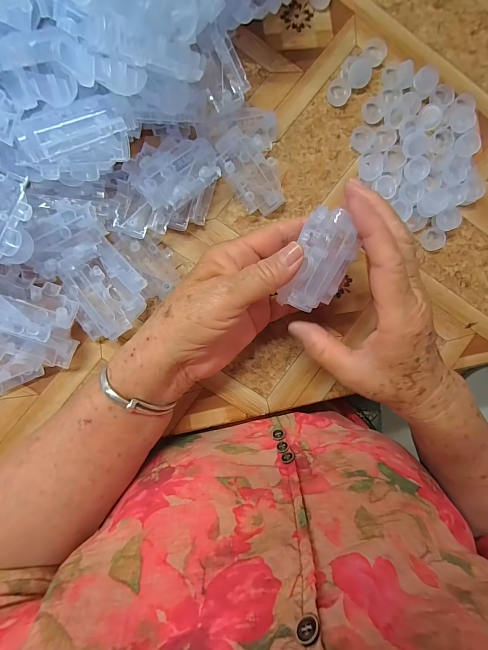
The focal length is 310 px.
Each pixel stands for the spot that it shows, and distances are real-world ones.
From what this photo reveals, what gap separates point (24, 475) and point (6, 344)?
92mm

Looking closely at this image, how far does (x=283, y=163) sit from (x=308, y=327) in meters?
0.156

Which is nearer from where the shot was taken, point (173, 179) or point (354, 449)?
point (173, 179)

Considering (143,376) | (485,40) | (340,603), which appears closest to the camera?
(340,603)

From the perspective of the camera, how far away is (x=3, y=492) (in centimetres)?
20.1

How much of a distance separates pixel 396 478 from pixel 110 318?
0.253 metres

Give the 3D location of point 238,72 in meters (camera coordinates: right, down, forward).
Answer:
(-0.004, -0.206, 0.257)

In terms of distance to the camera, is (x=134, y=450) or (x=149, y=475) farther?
(x=149, y=475)

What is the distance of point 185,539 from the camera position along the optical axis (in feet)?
0.645

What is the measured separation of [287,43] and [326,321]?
0.823ft

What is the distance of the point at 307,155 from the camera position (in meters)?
0.284

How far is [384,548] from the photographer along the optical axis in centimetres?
18.2

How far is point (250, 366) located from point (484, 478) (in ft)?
0.671

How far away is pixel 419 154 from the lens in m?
0.283

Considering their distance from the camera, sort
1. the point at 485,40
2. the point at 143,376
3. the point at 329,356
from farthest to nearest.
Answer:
the point at 485,40
the point at 329,356
the point at 143,376

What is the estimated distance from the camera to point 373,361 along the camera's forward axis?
0.709ft

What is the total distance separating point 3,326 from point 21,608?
17.0 centimetres

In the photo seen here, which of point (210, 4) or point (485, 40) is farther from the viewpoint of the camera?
point (485, 40)

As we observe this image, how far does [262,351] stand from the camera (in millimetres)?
280

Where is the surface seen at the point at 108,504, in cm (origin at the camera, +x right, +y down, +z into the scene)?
(-10.0, 13.2, 23.1)

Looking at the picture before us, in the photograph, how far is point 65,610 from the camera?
6.18 inches

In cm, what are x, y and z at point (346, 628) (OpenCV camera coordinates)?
(4.7, 14.0, 14.5)

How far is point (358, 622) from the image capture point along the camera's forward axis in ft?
0.484
